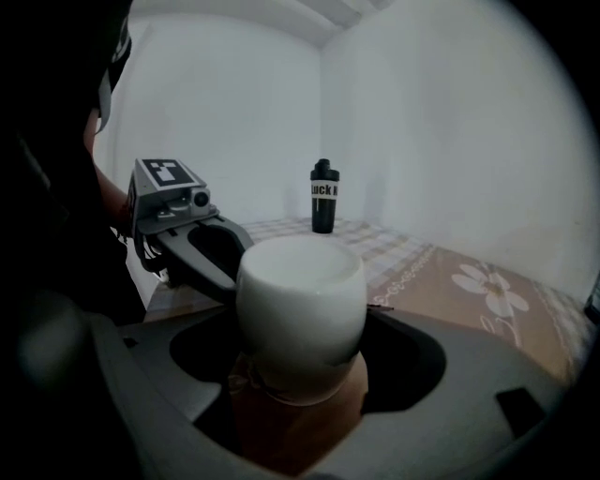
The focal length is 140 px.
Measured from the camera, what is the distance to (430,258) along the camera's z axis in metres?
0.252

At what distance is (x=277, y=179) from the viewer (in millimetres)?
623

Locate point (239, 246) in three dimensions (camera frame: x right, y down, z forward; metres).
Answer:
(-0.066, 0.010, 0.146)

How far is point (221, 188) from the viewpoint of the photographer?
0.515 m

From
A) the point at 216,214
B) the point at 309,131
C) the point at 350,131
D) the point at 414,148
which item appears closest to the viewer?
the point at 216,214

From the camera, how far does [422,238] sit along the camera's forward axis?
1.198 feet

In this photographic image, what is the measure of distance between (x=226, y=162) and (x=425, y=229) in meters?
0.755

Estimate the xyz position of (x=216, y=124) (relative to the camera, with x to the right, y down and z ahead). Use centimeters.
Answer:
(-33.8, -45.3, 42.4)

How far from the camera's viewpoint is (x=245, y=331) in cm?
7.8

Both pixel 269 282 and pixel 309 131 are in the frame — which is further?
pixel 309 131

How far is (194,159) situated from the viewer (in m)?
0.429

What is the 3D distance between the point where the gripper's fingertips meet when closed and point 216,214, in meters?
0.148

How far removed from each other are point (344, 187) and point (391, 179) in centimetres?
22.0

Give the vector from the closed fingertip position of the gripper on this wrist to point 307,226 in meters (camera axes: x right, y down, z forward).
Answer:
(0.031, -0.093, 0.410)

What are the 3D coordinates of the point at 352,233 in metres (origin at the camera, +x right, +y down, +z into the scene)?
(0.162, -0.010, 0.419)

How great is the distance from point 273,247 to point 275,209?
58.7cm

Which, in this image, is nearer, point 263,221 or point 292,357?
point 292,357

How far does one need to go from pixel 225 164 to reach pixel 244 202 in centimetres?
17.5

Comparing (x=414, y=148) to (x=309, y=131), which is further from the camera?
(x=309, y=131)

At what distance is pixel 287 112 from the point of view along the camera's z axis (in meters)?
0.542

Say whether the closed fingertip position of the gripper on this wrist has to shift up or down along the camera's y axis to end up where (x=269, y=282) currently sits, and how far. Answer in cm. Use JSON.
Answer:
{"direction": "up", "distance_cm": 3.0}

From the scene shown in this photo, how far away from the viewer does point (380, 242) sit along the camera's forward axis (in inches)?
13.76

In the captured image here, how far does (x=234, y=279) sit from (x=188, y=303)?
10.4 cm

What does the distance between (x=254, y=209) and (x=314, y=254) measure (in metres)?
0.576

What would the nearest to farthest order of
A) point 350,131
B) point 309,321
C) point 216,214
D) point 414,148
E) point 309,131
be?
point 309,321 < point 216,214 < point 414,148 < point 350,131 < point 309,131

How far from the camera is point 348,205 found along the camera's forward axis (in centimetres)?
60.6

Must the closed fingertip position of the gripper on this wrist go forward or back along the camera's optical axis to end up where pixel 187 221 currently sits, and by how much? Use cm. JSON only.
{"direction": "forward", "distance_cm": 2.4}
